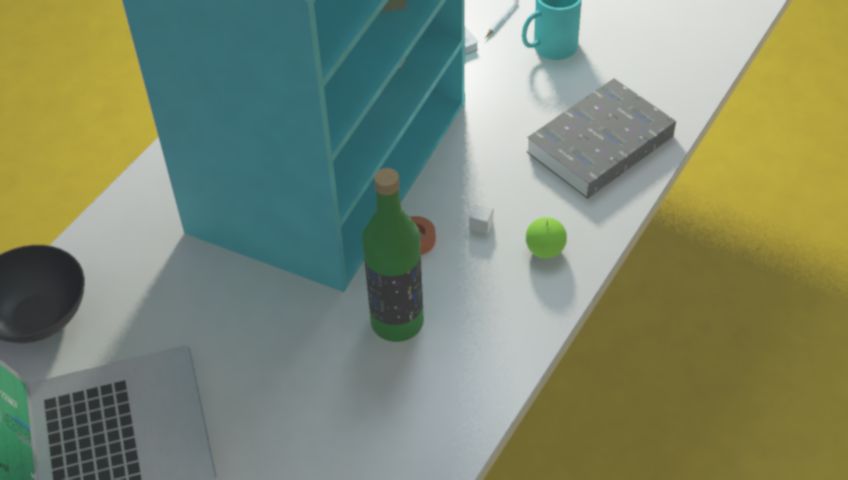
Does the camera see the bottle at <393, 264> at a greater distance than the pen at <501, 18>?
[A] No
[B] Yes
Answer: A
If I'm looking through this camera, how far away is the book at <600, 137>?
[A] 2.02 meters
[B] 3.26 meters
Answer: A
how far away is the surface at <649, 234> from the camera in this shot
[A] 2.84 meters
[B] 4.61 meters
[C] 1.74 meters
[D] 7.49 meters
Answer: A
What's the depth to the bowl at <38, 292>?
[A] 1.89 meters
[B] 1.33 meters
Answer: A
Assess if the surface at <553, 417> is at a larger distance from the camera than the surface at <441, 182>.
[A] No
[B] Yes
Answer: B
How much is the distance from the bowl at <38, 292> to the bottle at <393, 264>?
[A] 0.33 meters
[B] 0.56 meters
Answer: B
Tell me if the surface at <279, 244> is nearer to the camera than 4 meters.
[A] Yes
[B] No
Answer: A
